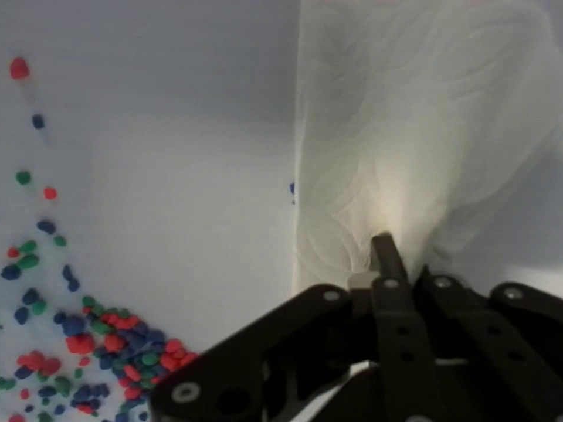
1. Pick the farther one: the spot at <324, 292> or the paper towel at <398, 135>.
The paper towel at <398, 135>
2. Pick the farther one: the spot at <369, 95> or the spot at <460, 380>.
The spot at <369, 95>
3. Pick the farther one: the spot at <474, 313> or the spot at <138, 125>.
The spot at <138, 125>
4. Roughly how far is the spot at <369, 95> from the paper towel at <398, 135> in the actual scene?
Around 1.8 cm
5. Estimate, in the real 3D scene, the distance from the spot at <541, 235> to the spot at <128, 85>.
Around 17.0 cm
6. I want to know how far the spot at <128, 85> is from the camera.
Around 16.8 cm
